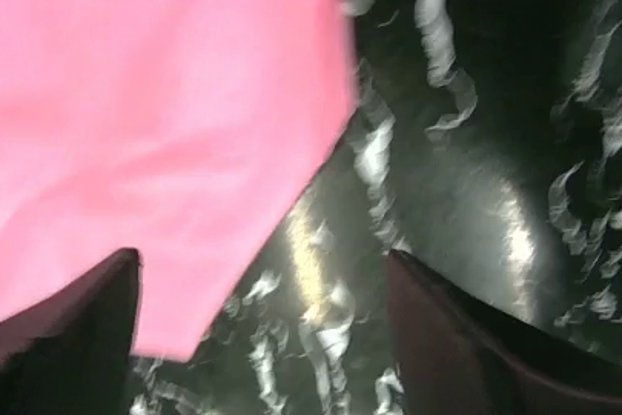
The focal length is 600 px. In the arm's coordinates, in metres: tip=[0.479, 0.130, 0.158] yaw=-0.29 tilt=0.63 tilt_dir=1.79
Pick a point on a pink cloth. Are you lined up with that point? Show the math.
Pink cloth: pixel (143, 91)
Going straight down, the gripper lands at: (370, 127)
Offset right in the image ≈ -0.119 m
Offset up in the image ≈ 0.010 m
Image right, in the arm's axes = (cos(yaw), sin(yaw)) = (cos(-0.29), sin(-0.29)) = (0.958, -0.286)
Image up, in the arm's axes = (-sin(yaw), cos(yaw)) = (0.286, 0.958)
Move = offset right · image right + offset up · image up = -0.119 · (0.958, -0.286) + 0.010 · (0.286, 0.958) = (-0.111, 0.044) m
New position = tip + move = (0.479, 0.130) + (-0.111, 0.044) = (0.368, 0.174) m
Distance to move = √((-0.111)² + 0.044²) = 0.119 m
Lined up (within 0.02 m)? 0.119 ≥ 0.02, so no
